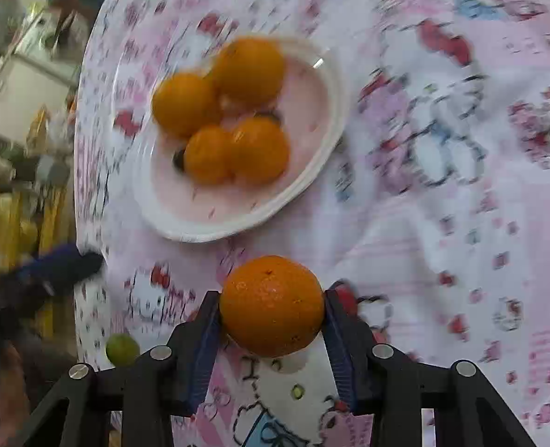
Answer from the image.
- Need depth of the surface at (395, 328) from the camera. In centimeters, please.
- Close to 13.9 cm.
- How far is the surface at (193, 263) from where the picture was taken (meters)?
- The camera is 0.219 m from the surface at (193, 263).
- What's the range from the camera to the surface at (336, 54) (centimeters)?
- 20.2 cm.
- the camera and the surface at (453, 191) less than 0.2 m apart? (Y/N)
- Y
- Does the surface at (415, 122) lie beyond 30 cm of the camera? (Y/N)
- N
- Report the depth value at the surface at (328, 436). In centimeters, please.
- That's 12.6 cm.
